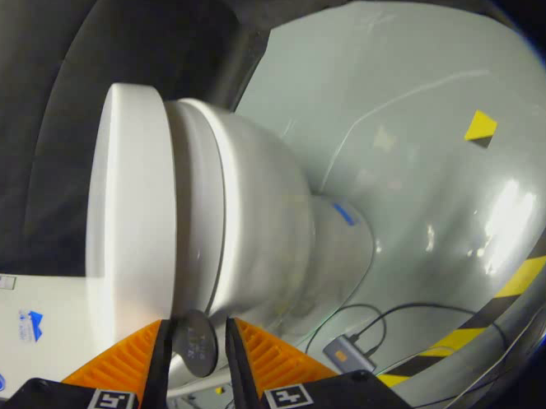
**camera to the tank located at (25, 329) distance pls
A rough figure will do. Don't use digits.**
twenty-five centimetres

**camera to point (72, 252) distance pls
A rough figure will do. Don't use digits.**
seventy-seven centimetres

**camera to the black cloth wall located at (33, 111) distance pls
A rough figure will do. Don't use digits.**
forty-seven centimetres

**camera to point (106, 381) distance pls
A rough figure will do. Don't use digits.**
six centimetres

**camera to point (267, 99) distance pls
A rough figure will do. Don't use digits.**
seventy-three centimetres

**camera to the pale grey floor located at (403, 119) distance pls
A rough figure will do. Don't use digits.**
thirty-nine centimetres

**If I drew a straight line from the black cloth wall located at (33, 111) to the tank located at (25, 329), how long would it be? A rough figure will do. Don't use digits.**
sixty-three centimetres

